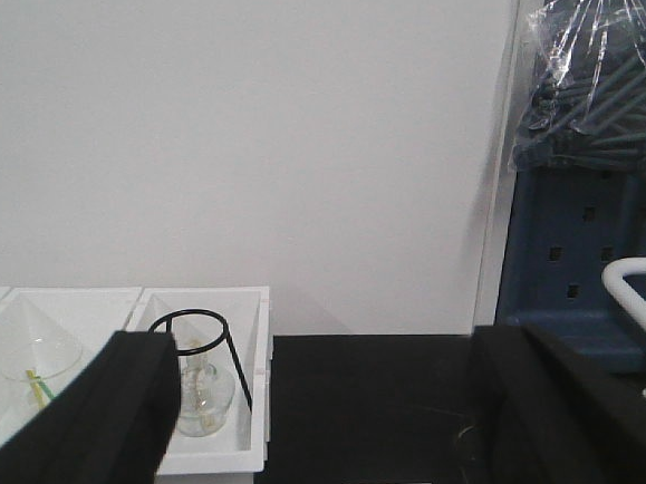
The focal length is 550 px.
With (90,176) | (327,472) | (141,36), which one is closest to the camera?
(327,472)

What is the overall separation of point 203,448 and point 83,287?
0.297m

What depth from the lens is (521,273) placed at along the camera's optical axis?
748 millimetres

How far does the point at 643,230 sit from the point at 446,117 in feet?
0.994

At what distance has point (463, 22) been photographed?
646 mm

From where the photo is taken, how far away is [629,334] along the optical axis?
73.9 centimetres

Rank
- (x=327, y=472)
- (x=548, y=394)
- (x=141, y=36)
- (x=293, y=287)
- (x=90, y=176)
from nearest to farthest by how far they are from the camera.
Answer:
(x=548, y=394) → (x=327, y=472) → (x=141, y=36) → (x=90, y=176) → (x=293, y=287)

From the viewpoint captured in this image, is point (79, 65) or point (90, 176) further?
point (90, 176)

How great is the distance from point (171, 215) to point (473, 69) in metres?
0.424

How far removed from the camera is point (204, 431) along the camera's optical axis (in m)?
0.613

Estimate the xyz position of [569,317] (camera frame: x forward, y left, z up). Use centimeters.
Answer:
(76.8, -33.9, -10.3)

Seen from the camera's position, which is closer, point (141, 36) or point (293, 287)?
point (141, 36)

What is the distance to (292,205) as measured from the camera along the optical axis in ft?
2.377

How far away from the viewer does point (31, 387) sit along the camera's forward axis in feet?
1.835

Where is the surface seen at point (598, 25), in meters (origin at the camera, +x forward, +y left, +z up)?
(0.596, -0.300, 0.237)

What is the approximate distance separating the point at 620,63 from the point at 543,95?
0.293 ft

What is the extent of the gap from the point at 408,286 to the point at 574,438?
0.707 metres

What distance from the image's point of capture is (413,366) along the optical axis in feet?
2.444

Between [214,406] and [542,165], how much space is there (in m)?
0.452

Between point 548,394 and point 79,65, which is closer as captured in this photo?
point 548,394

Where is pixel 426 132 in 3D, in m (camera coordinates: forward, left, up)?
(0.695, -0.132, 0.139)

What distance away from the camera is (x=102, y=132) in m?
0.674

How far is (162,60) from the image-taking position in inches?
25.38
